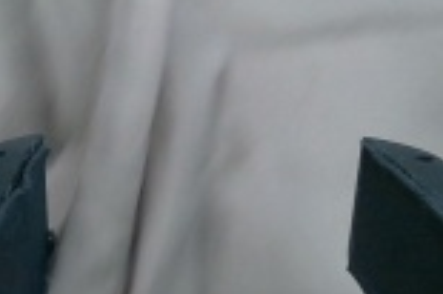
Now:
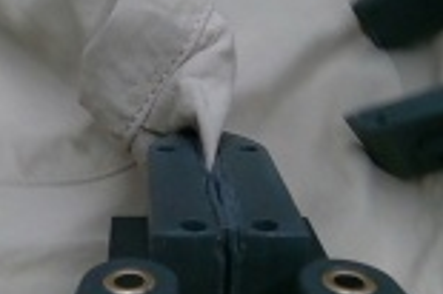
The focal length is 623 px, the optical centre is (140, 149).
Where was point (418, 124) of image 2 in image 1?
moved
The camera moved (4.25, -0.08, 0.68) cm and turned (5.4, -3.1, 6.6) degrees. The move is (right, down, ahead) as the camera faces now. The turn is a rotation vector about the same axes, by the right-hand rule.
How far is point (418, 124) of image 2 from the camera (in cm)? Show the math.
Match in image 1: it moved, so can't triangulate
Depth ≈ 16.3 cm
